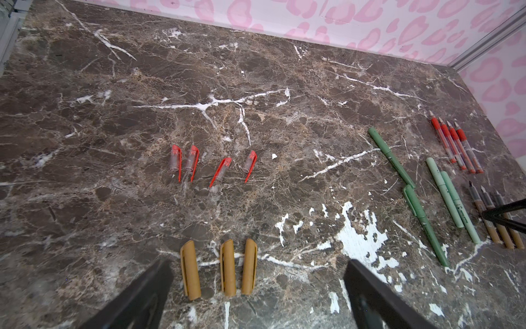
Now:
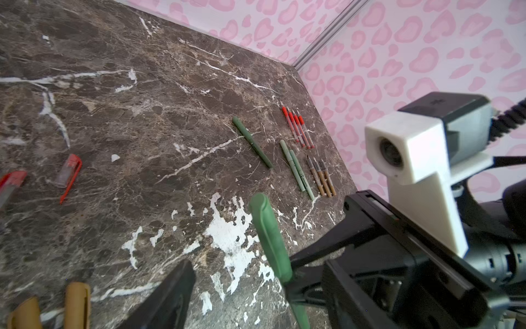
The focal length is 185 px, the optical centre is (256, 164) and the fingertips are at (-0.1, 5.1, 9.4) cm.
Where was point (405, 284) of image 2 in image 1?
out of view
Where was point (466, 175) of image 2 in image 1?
out of view
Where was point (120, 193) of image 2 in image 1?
[276, 184]
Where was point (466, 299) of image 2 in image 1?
out of view
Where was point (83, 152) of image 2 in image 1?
[257, 149]
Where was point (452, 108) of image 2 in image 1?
out of view
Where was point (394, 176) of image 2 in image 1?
out of view
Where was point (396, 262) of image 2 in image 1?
out of view
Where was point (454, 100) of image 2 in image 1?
out of view
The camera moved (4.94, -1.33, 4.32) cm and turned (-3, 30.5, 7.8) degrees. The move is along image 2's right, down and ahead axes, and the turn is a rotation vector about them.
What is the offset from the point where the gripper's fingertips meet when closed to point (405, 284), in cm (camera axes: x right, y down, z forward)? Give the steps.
Same point in image 1: out of view, so can't triangulate
Estimated depth ≈ 11.6 cm
Right of the camera ≈ 9.4 cm
Down from the camera ≈ 7.1 cm
From the fingertips = (right, down, depth) - fingertips = (9.4, 7.1, 11.6) - (-0.1, 5.1, 9.4) = (9.5, 2.0, 2.2) cm
Would closing now pinch that exact spot? no
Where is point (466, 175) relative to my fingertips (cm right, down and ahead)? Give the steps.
Same point in image 1: out of view, so can't triangulate
Estimated depth ≈ 9.9 cm
Right of the camera = (x - centre x) · depth / focal length = (466 - 256) · 9.9 / 185 = 11.2 cm
Down from the camera = (y - centre y) · depth / focal length = (175 - 164) · 9.9 / 185 = 0.6 cm
From the fingertips = (right, down, depth) - fingertips = (11.2, 0.6, 9.9) - (-0.1, 5.1, 9.4) = (11.3, -4.5, 0.5) cm
Would closing now pinch that exact spot? no
